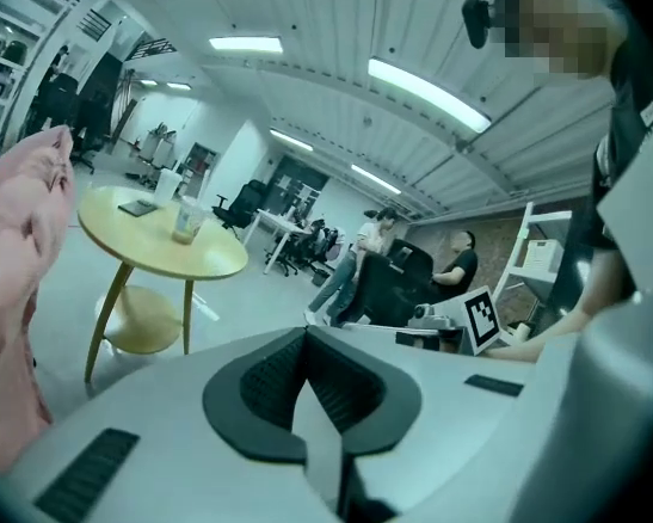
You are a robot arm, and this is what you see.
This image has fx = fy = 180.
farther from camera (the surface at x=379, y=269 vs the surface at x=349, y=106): The surface at x=349, y=106
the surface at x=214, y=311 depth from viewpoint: 122 cm
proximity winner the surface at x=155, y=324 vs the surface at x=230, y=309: The surface at x=155, y=324
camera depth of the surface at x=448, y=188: 305 cm
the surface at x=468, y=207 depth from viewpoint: 294 cm
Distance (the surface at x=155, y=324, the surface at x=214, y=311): 72 cm
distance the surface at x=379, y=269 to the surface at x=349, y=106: 273 cm
